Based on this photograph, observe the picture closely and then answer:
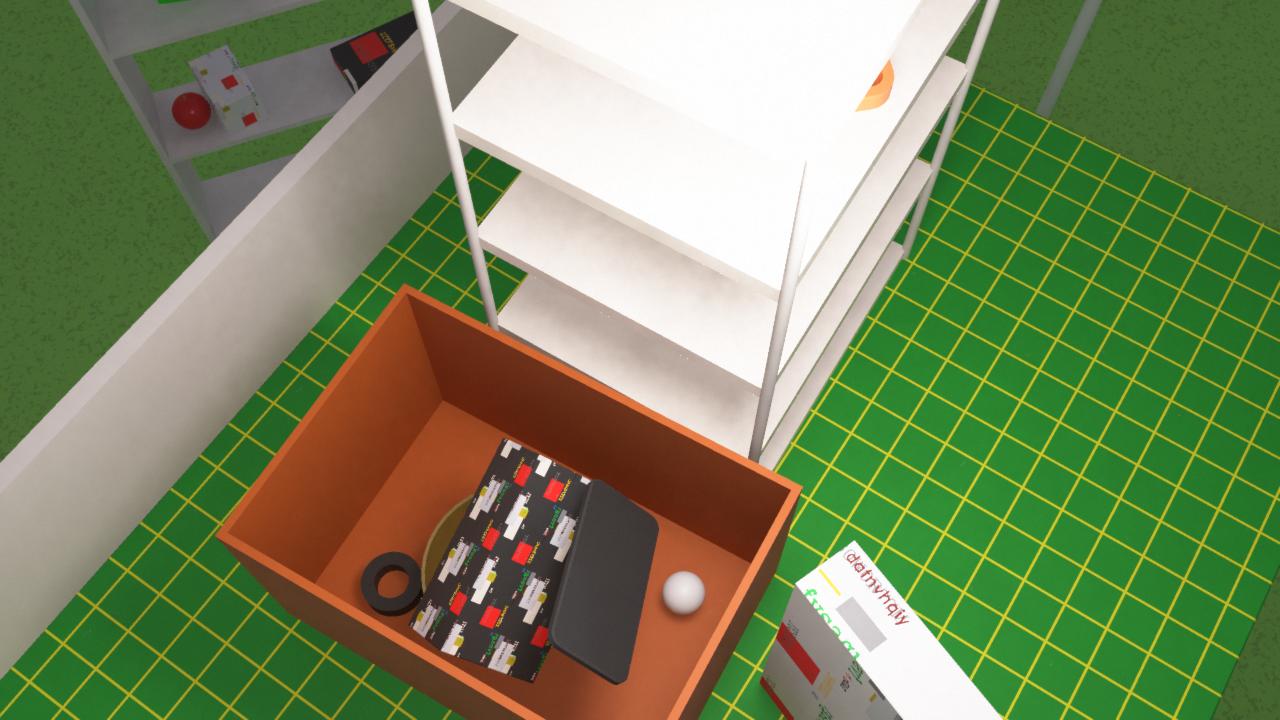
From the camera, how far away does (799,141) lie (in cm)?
67.0

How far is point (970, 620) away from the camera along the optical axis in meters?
1.156

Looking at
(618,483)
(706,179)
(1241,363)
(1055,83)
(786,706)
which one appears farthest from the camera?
(1055,83)

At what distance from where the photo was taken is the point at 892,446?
1.235 meters

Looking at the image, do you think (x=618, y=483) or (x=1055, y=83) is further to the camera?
(x=1055, y=83)

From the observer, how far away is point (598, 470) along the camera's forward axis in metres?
1.186

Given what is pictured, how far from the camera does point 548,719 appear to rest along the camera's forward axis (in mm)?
1114

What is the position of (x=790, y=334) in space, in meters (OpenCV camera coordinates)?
(0.114, -0.019, 0.946)

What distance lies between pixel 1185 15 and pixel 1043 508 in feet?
6.100

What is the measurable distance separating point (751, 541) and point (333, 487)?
37.8cm

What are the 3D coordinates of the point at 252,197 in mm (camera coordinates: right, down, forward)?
(-759, -318, 2436)

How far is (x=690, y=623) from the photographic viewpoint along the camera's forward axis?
115.3cm

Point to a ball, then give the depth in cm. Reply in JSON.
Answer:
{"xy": [683, 593], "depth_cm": 112.6}

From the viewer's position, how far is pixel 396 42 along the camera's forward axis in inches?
87.10

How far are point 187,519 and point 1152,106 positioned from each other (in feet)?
6.920

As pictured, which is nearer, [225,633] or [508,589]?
[508,589]

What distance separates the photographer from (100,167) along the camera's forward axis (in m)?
2.485

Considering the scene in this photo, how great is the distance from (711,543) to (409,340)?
0.343 meters
